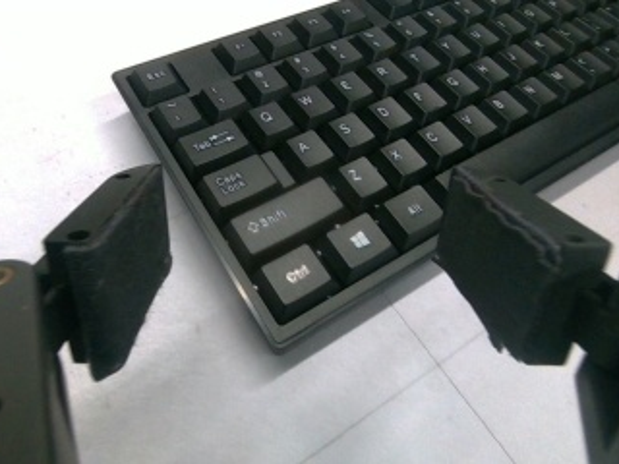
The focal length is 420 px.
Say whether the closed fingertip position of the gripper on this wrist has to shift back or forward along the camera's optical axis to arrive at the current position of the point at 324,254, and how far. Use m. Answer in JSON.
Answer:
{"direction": "forward", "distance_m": 0.028}

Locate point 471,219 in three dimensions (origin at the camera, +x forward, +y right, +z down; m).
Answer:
(0.097, 0.036, -0.003)

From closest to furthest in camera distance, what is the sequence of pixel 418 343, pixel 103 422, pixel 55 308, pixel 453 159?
pixel 55 308 → pixel 103 422 → pixel 418 343 → pixel 453 159

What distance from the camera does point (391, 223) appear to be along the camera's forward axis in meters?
0.143

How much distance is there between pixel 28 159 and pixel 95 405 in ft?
0.331

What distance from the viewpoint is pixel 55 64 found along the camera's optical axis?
184 millimetres

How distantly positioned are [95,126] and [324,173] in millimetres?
99

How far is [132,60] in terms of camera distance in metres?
0.191

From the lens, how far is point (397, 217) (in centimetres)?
14.1

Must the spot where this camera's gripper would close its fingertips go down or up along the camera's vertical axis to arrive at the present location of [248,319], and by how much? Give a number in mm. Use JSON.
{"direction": "down", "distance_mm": 33}

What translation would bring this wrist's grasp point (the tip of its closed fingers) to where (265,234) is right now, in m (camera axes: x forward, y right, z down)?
(0.023, -0.010, 0.006)

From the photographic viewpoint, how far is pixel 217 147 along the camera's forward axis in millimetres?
145

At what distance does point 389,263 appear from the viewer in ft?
0.449

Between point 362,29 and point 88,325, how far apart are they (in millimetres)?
179

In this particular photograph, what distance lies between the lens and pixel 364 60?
0.593ft

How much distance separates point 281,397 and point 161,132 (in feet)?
0.330

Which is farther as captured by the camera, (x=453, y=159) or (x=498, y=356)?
(x=453, y=159)

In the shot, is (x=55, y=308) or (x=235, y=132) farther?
(x=235, y=132)

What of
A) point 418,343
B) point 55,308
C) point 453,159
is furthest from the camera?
point 453,159

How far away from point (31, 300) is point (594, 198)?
8.04 inches

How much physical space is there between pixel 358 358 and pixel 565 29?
0.189 meters

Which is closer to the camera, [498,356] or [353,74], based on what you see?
[498,356]

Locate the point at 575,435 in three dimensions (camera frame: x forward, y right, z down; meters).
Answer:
(0.131, 0.079, 0.061)

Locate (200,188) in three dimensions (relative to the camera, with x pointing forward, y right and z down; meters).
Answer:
(0.139, -0.037, -0.015)

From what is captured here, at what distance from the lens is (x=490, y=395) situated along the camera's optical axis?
0.134 m

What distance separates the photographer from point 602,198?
18.4 centimetres

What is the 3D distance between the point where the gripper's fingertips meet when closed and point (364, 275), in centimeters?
3.8
